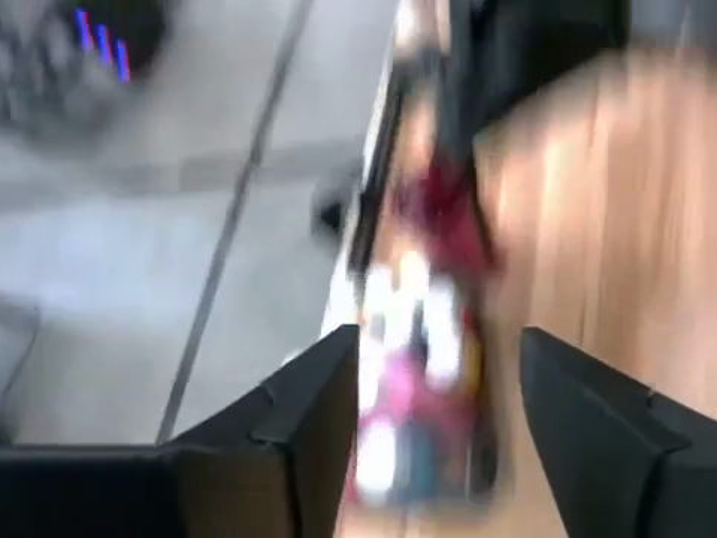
3D distance between the point at (257, 144) and the point at (519, 317) - 2.02 metres
extra camera distance the point at (171, 66) compared to the bin at (416, 404) - 2.75 metres
the point at (519, 317) depth value - 0.44 metres
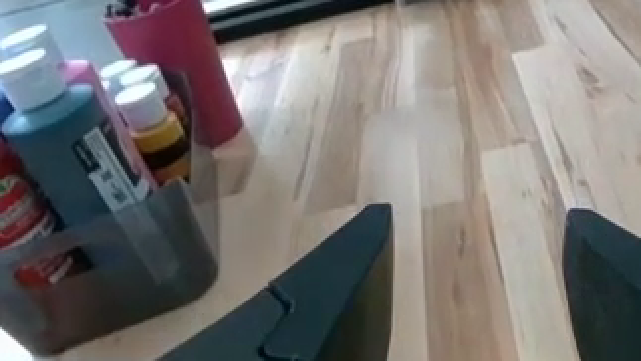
3D distance between the grey bin at (100, 260) and the point at (74, 165) - 0.06 metres
extra camera distance the point at (572, 112) compared to the grey bin at (100, 260) - 0.06 metres
the point at (74, 165) depth value - 0.36 metres
